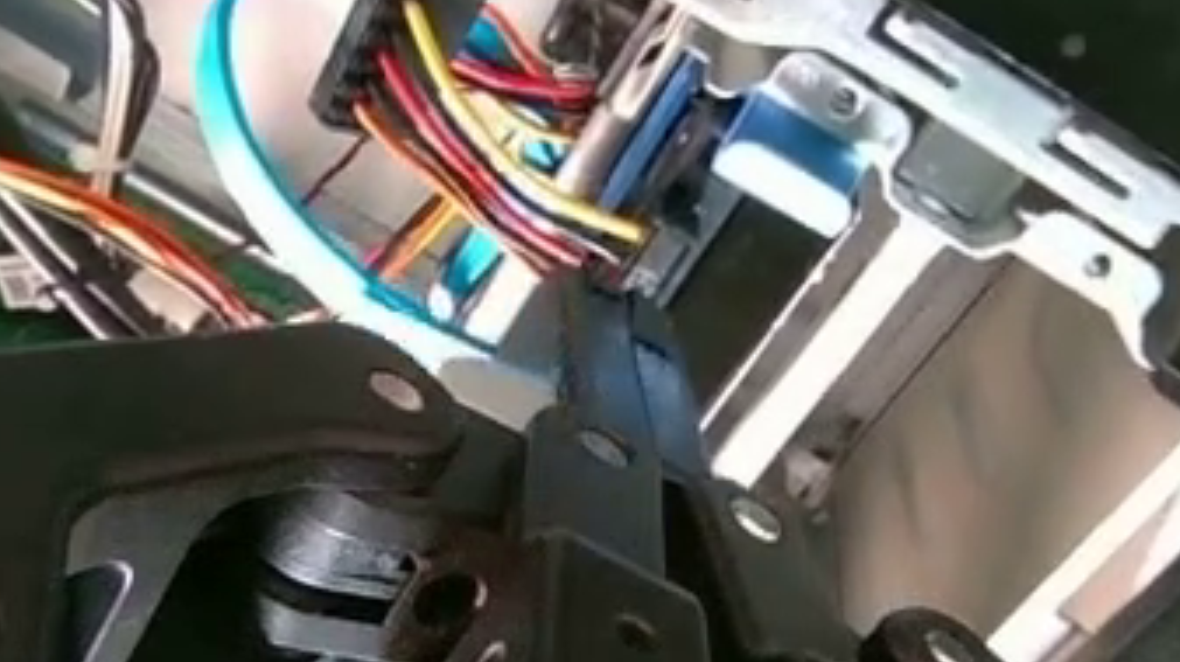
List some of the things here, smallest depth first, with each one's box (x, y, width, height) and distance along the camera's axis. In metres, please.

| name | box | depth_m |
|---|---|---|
| metal bracket | [711, 53, 203, 185] | 0.158 |
| multicolored wire bundle | [357, 0, 287, 277] | 0.171 |
| metal bracket | [704, 217, 269, 270] | 0.172 |
| blue flat cable | [441, 228, 63, 77] | 0.255 |

